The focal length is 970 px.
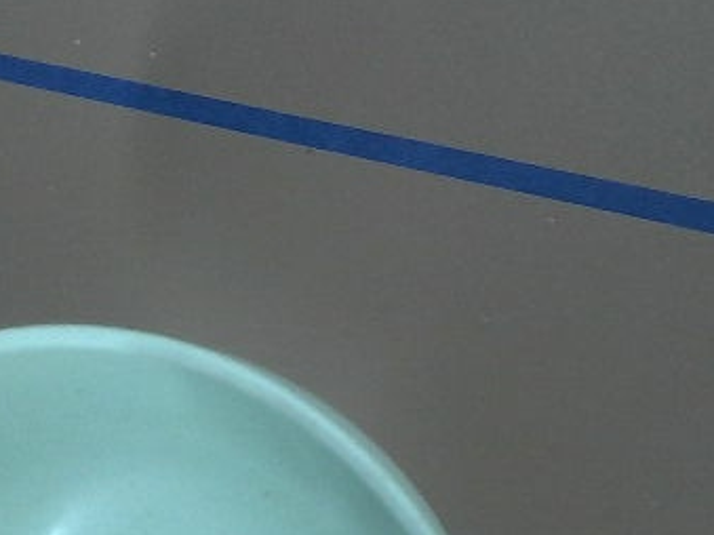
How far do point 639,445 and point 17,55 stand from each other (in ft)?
0.91

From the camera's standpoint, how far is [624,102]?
12.45 inches

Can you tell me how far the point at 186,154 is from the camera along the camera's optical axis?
1.210ft

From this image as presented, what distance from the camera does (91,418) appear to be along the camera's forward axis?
18.5 centimetres

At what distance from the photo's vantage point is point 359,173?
34.8 cm

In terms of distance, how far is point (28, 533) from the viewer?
7.62 inches

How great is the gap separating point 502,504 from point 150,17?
0.725 feet

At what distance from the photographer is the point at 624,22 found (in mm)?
315

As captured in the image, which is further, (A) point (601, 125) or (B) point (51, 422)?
(A) point (601, 125)

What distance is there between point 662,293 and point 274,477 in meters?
0.18

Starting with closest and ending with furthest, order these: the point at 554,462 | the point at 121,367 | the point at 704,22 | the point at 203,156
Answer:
the point at 121,367 < the point at 704,22 < the point at 554,462 < the point at 203,156

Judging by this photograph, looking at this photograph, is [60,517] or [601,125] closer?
[60,517]

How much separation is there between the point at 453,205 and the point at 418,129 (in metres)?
0.03

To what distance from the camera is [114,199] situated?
14.95 inches

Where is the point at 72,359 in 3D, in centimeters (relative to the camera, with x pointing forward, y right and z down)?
(17.6, -5.0, 1.6)

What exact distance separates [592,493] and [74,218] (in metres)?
0.22

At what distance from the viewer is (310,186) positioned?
354 millimetres

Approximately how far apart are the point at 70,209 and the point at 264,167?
0.273ft

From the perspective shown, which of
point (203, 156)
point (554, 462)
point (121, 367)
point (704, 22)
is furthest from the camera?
point (203, 156)

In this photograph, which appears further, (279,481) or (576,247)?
(576,247)

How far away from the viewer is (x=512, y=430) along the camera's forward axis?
0.34 metres

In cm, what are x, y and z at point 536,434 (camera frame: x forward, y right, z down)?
(33.2, 6.1, 5.7)

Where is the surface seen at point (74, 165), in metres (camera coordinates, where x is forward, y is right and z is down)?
(0.384, -0.110, -0.040)
